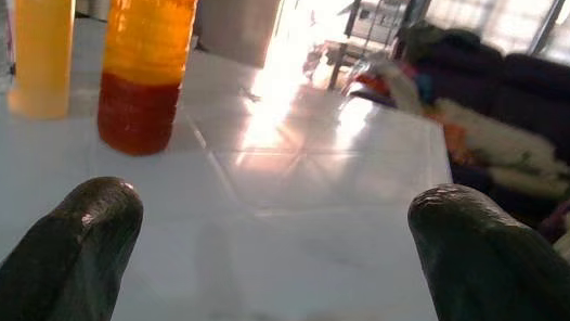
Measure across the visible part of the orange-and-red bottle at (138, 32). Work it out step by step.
True size ≈ 6.4 cm
Endpoints: (106, 25), (190, 43)
Size in pixels = √((190 − 106)² + (43 − 25)²) = 86 px
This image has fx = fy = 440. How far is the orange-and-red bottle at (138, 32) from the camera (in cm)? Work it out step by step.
Depth = focal length × true size ÷ size in pixels = 440 × 6.4 ÷ 86 = 32.7 cm
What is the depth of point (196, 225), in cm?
28.1
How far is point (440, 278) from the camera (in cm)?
8.7
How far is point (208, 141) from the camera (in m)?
0.424
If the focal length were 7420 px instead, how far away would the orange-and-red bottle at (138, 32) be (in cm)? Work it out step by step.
Depth = focal length × true size ÷ size in pixels = 7420 × 6.4 ÷ 86 = 552.2 cm
